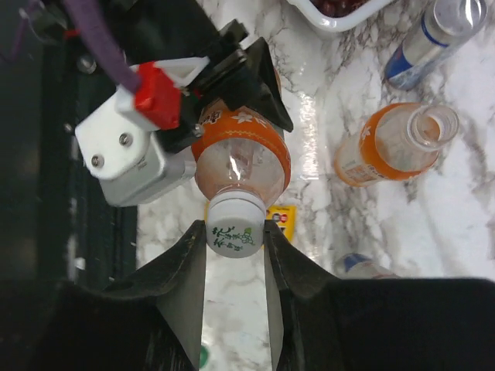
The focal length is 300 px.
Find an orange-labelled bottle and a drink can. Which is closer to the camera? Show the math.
Orange-labelled bottle: at (399, 143), depth ≈ 22.1 cm
Drink can: at (449, 22), depth ≈ 27.4 cm
Depths: 22.1 < 27.4
Answer: orange-labelled bottle
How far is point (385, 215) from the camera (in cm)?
40.3
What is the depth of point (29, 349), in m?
0.030
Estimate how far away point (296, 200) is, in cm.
41.8
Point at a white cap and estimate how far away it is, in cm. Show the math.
Pixel: (236, 212)
Opposite edges: (231, 256), (239, 190)
Size in pixels = √((239 − 231)² + (256 − 190)²) = 66 px
Physical size ≈ 3.2 cm
Depth = focal length × physical size / size in pixels = 300 × 3.2 / 66 = 14.5 cm
